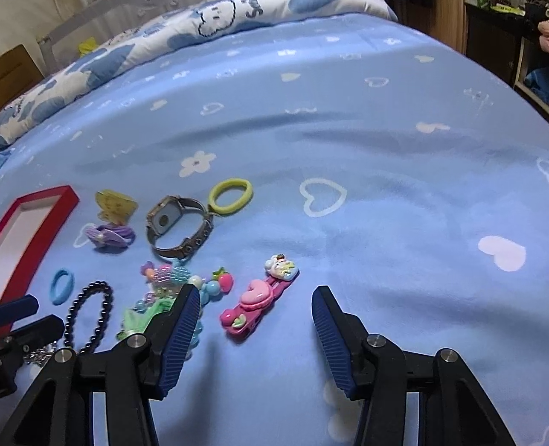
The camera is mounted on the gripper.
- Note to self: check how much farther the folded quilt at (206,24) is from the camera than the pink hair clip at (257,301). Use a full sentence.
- Subtracting the depth of the pink hair clip at (257,301) from that of the folded quilt at (206,24) gives 576 millimetres.
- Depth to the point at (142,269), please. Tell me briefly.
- The point at (142,269) is at a depth of 181 millimetres.
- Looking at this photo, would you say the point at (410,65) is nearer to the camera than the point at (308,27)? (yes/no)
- Yes.
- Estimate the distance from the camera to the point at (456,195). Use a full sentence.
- The camera sees the point at (456,195) at a depth of 171 millimetres.
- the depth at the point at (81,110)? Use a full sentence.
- From the viewpoint of this photo, the point at (81,110) is 605 millimetres away.
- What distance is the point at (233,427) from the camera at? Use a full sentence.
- Measured from the camera, the point at (233,427) is 103 millimetres away.
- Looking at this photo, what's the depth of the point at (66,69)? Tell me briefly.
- The point at (66,69) is at a depth of 796 millimetres.
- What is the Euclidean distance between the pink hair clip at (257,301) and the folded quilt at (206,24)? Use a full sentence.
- A string stretched from the pink hair clip at (257,301) to the folded quilt at (206,24) would measure 977 millimetres.
